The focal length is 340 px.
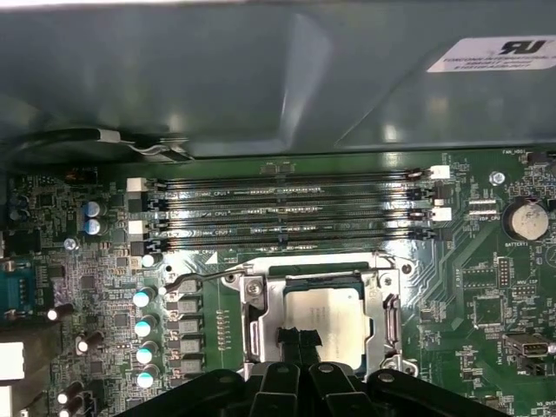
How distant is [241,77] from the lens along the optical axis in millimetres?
89

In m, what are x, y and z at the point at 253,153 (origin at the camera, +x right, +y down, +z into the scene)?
(-0.013, -0.032, 0.183)

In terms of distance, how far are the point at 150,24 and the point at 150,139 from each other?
9.9 centimetres

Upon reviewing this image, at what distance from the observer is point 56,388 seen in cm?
18.1

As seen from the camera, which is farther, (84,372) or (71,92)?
(84,372)

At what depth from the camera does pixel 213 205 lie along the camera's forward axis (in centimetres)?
18.2

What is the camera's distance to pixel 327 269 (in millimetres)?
184

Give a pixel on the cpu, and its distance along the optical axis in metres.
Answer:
[329,317], 0.178 metres

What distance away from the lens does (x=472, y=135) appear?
0.541ft

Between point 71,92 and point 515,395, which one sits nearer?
point 71,92

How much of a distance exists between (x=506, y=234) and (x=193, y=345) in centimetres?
18.0

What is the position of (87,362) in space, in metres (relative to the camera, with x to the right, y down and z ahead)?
(-0.102, 0.080, 0.182)

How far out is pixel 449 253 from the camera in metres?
0.188

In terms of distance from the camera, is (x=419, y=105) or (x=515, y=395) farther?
(x=515, y=395)

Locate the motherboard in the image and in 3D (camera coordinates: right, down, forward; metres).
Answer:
(468, 286), at (0.105, 0.041, 0.188)

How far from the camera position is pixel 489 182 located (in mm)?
188

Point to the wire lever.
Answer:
(195, 277)

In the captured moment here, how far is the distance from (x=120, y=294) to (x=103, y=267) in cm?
1.7

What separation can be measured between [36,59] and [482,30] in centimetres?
9.3

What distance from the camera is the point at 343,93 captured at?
97 mm
